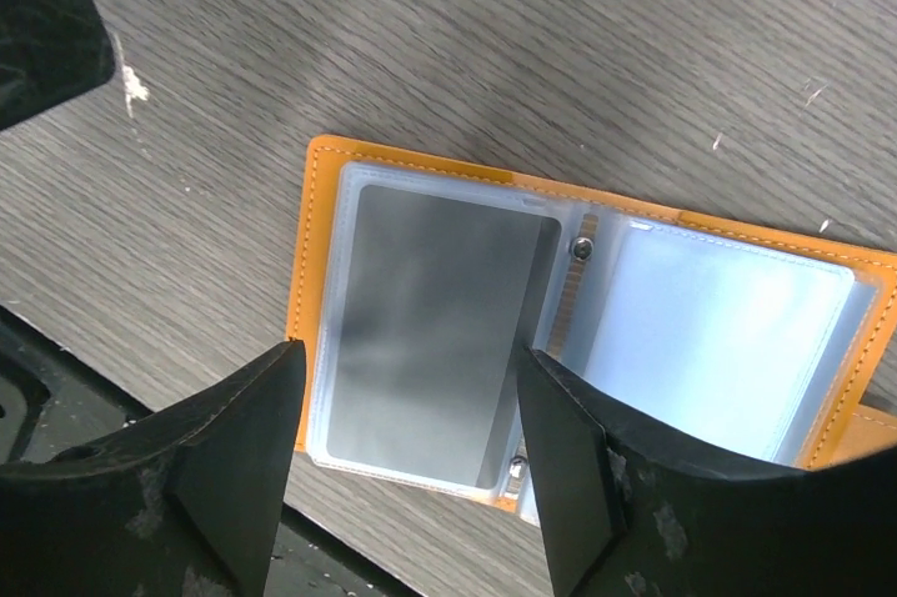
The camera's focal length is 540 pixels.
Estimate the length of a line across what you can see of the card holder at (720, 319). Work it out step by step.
True size ≈ 16.0 cm
Edge pixels: (291, 297), (849, 417)
Apparent size = sqrt((849 - 291)^2 + (417 - 297)^2) = 571 px
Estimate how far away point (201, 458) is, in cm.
8.2
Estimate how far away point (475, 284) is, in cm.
14.8
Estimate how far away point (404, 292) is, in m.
0.151
